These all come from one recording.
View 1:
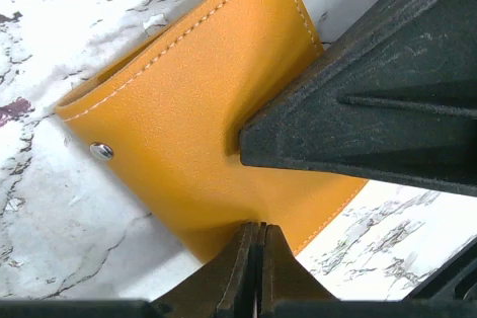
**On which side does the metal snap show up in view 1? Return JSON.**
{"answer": "left"}

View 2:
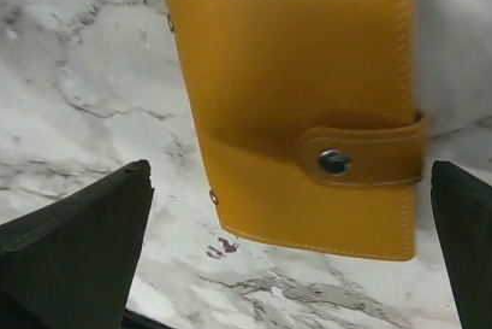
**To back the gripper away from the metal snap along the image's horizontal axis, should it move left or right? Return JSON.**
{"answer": "left"}

